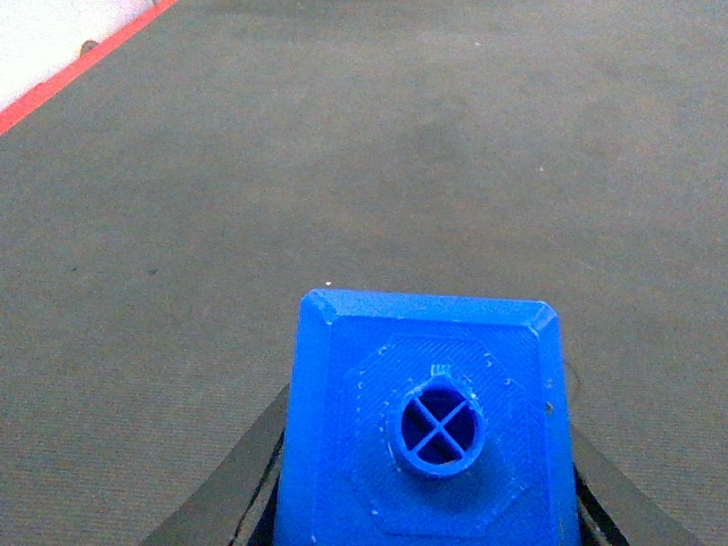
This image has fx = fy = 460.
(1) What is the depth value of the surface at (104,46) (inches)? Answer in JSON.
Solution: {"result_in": 30.5}
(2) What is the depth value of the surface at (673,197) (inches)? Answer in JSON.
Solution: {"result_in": 18.5}
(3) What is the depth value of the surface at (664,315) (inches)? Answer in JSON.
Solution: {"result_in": 13.9}
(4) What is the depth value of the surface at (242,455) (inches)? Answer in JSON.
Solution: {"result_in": 2.9}
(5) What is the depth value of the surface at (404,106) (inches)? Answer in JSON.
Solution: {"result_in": 24.2}
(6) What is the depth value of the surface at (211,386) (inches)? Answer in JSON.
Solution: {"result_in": 12.2}
